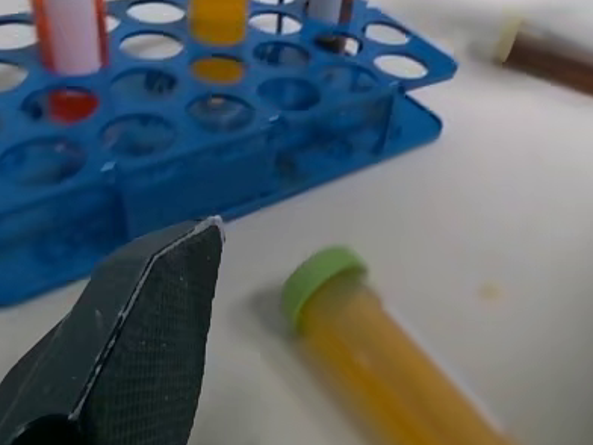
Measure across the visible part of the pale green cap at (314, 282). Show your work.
Real span ≈ 3.1 cm
Edge pixels: (283, 308), (352, 252)
Span in pixels = √((352 - 283)² + (308 - 252)²) = 89 px
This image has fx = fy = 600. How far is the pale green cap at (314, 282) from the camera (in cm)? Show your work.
Depth = focal length × real span / span in pixels = 600 × 3.1 / 89 = 20.9 cm
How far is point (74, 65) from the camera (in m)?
0.240
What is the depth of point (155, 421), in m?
0.072
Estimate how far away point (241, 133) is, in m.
0.232
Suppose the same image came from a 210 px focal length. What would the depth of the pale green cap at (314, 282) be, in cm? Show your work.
Depth = focal length × real span / span in pixels = 210 × 3.1 / 89 = 7.3 cm
